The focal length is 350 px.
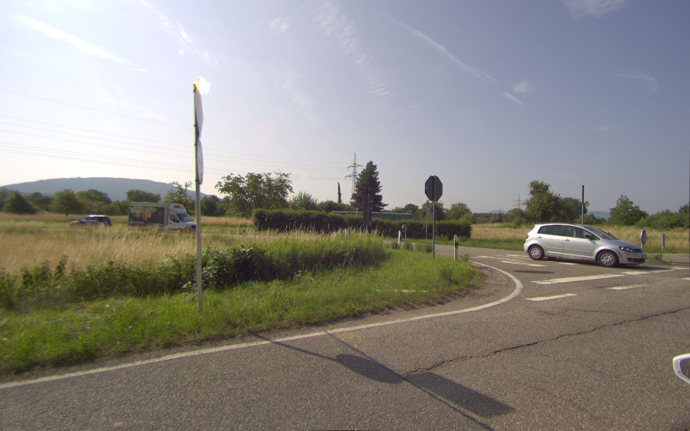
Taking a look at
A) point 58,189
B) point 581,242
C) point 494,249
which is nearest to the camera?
point 581,242

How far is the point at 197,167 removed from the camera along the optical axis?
193 inches

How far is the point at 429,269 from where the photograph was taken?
29.7ft

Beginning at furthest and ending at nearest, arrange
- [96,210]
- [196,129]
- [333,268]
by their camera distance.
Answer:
[96,210] → [333,268] → [196,129]

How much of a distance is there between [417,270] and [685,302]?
208 inches

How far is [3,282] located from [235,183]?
52574mm

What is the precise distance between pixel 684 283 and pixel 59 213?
218 ft

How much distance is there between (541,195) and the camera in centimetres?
5989

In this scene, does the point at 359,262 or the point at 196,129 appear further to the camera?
the point at 359,262

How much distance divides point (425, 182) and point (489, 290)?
5.79 m

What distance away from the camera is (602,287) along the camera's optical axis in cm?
838

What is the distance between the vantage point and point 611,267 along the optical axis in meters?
12.6

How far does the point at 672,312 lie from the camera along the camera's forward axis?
6.13 m

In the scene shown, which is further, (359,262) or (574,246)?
(574,246)

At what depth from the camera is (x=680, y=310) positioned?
632 centimetres

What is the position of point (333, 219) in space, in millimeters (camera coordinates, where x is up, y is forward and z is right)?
(-174, 36242, -1467)

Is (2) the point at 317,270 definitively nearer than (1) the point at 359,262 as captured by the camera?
Yes

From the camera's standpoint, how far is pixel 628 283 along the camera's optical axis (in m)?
9.20

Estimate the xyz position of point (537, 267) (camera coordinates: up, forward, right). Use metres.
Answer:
(-1.62, 11.99, 6.42)

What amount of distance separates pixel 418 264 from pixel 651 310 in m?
5.06

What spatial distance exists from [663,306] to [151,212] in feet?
121

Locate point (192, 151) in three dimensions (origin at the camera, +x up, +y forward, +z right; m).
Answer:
(0.88, 4.85, -2.13)

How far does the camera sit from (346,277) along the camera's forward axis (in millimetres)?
7604
